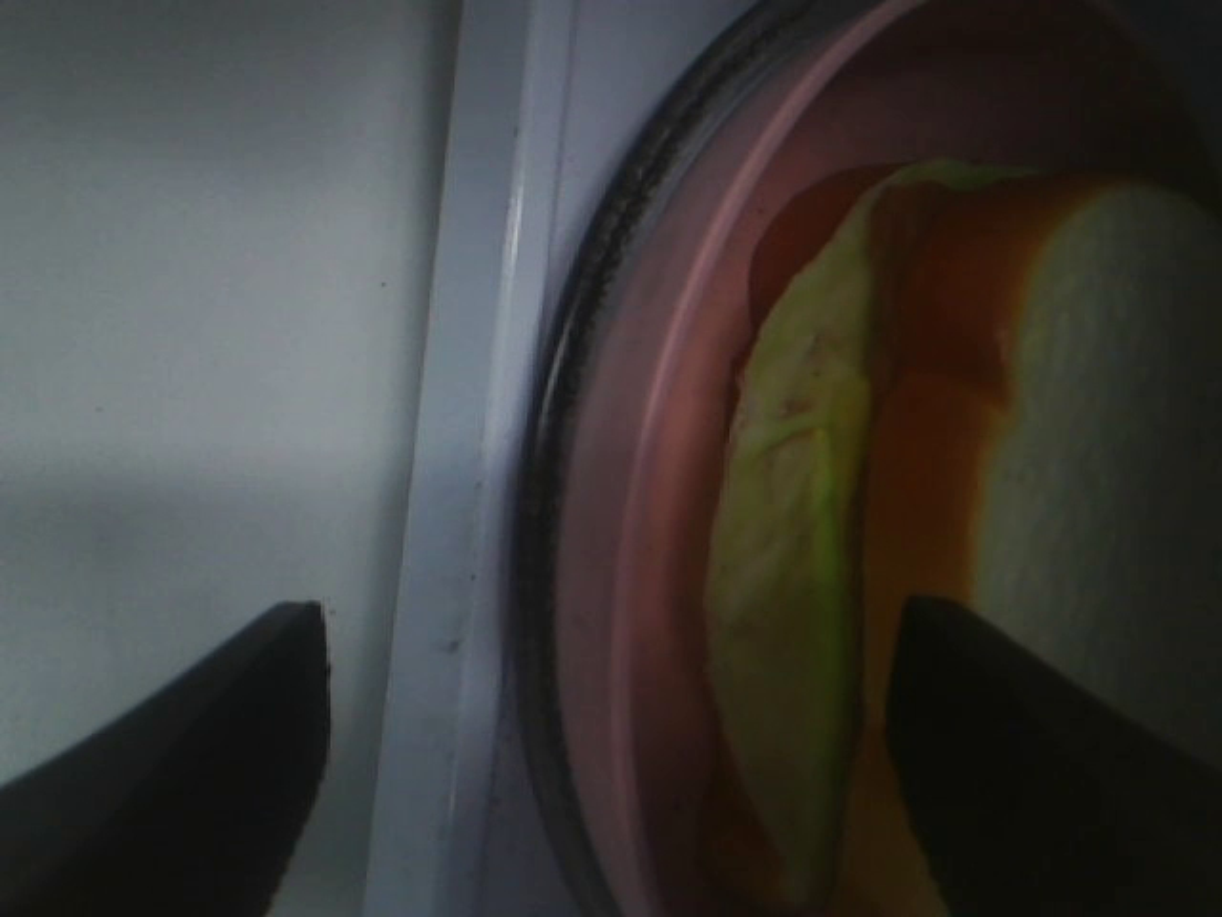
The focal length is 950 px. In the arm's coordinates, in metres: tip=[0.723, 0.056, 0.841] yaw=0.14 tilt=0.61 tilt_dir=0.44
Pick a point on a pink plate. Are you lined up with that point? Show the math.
Pink plate: at (995, 81)
Where the gripper would land if lowered vertically: (431, 553)
Error right in the image ≈ 0.115 m
Error up in the image ≈ 0.085 m
Image right, in the arm's axes = (cos(yaw), sin(yaw)) = (cos(0.14), sin(0.14)) = (0.990, 0.140)
Image up, in the arm's axes = (-sin(yaw), cos(yaw)) = (-0.140, 0.990)
Move = error right × image right + error up × image up = 0.115 × (0.990, 0.140) + 0.085 × (-0.140, 0.990) = (0.102, 0.100) m
Target = tip + move = (0.723, 0.056) + (0.102, 0.100) = (0.825, 0.156) m
Length of the move = √(0.102² + 0.100²) = 0.143 m
Lined up (within 0.02 m)? 0.143 ≥ 0.02, so no
